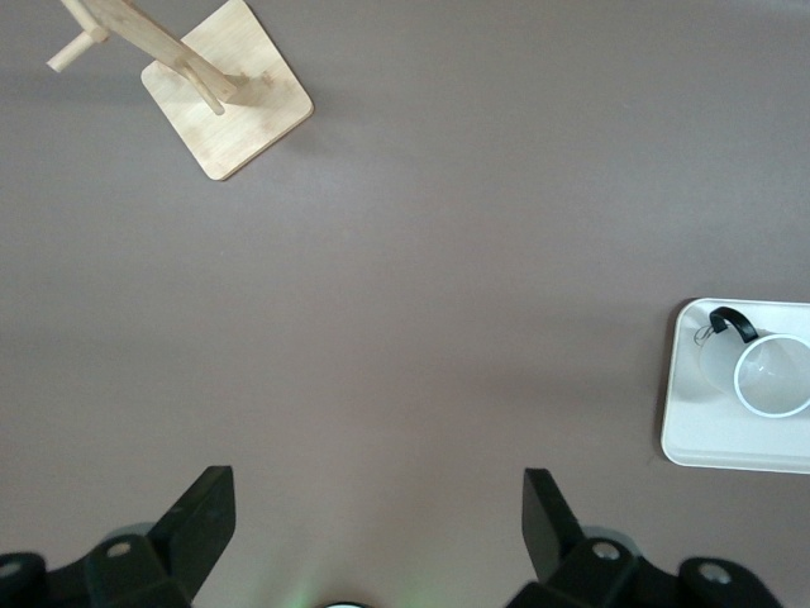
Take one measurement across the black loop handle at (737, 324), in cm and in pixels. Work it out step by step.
Actual span ≈ 5.4 cm
Edges: (709, 315), (756, 331)
Apparent span = √((756 − 709)² + (331 − 315)²) = 50 px
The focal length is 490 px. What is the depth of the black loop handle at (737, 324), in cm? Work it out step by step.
Distance = focal length × actual span / apparent span = 490 × 5.4 / 50 = 52.9 cm
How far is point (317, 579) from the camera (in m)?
0.697
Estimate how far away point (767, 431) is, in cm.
62.7
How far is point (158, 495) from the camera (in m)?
0.692
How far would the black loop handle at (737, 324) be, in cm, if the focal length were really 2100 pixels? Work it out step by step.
Distance = focal length × actual span / apparent span = 2100 × 5.4 / 50 = 226.8 cm
